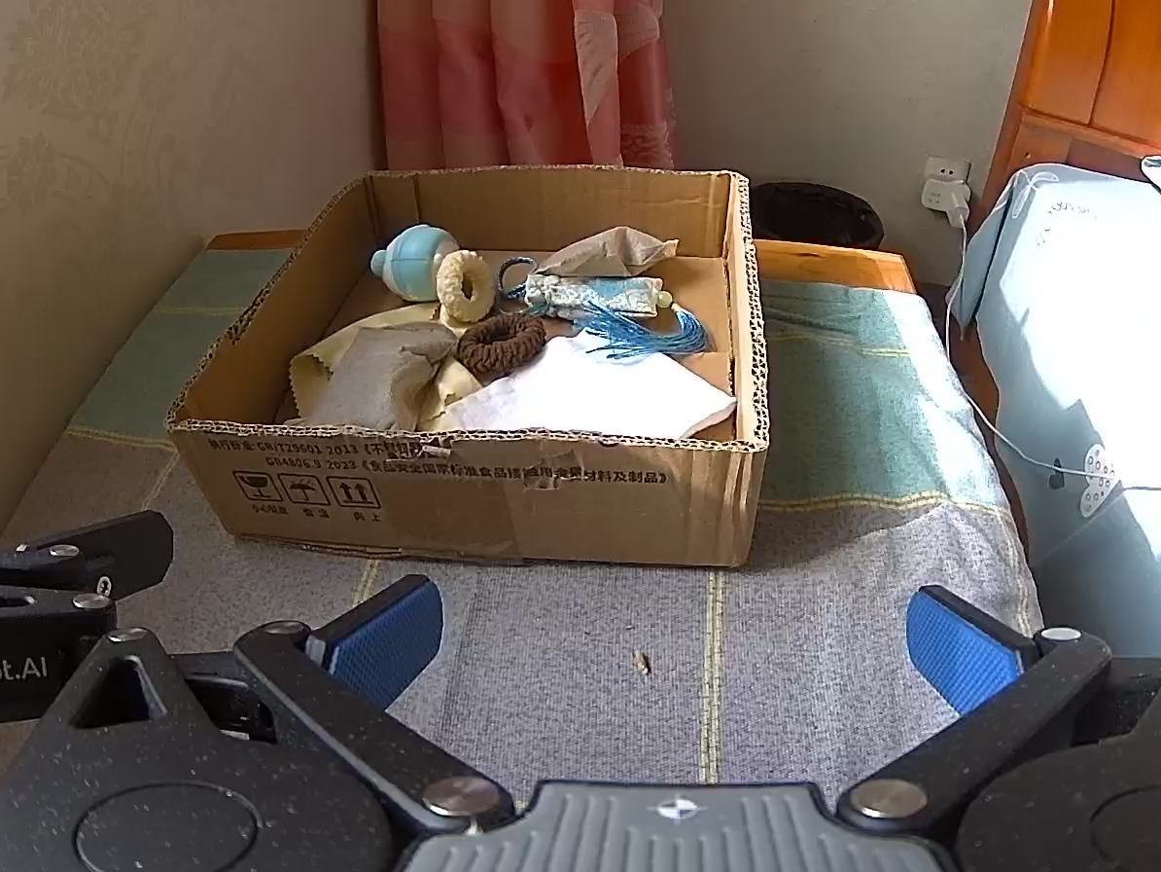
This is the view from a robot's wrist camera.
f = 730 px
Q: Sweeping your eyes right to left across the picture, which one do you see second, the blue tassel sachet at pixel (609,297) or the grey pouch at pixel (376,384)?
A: the grey pouch
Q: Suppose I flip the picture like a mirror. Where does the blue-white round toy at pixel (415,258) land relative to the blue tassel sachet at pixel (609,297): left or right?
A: right
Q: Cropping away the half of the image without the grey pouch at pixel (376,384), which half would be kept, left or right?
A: left
